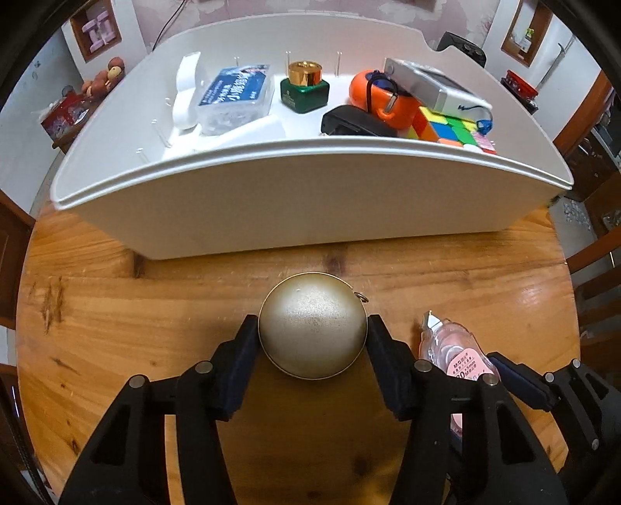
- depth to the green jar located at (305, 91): 0.170 meters.
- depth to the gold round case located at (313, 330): 0.100 meters.
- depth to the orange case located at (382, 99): 0.156 meters.
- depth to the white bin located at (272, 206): 0.091 meters.
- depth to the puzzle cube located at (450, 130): 0.118 meters.
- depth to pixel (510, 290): 0.140 meters.
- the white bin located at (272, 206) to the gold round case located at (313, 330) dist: 0.055 meters.
